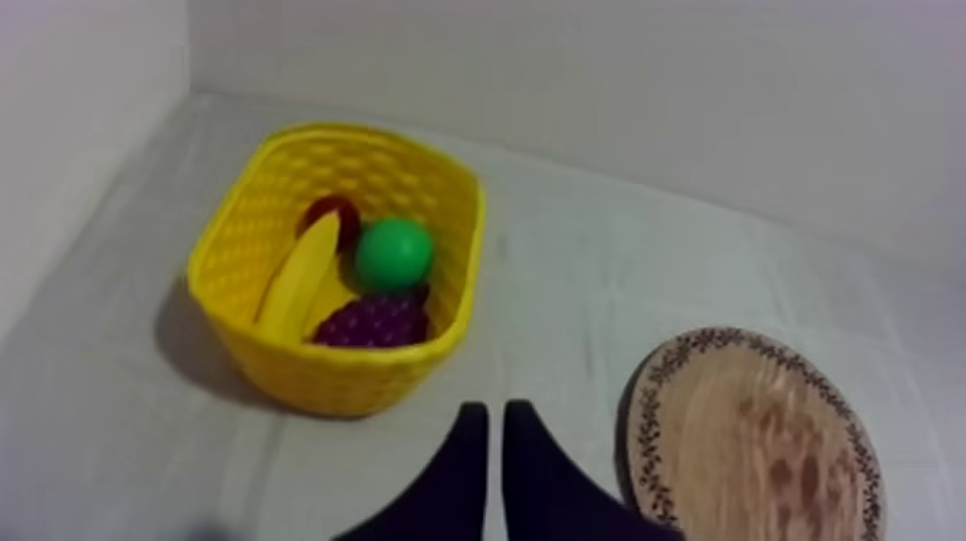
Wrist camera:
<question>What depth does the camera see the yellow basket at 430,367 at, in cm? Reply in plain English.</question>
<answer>Looking through the camera, the yellow basket at 430,367 is about 34.9 cm away.</answer>
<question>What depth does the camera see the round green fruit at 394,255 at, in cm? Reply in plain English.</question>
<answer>Looking through the camera, the round green fruit at 394,255 is about 43.7 cm away.</answer>
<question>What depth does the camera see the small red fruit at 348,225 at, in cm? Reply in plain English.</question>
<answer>Looking through the camera, the small red fruit at 348,225 is about 47.5 cm away.</answer>
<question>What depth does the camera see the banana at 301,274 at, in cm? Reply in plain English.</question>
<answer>Looking through the camera, the banana at 301,274 is about 42.3 cm away.</answer>
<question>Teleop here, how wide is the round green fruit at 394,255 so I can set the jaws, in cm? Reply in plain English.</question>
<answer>The round green fruit at 394,255 measures 6.2 cm across.</answer>
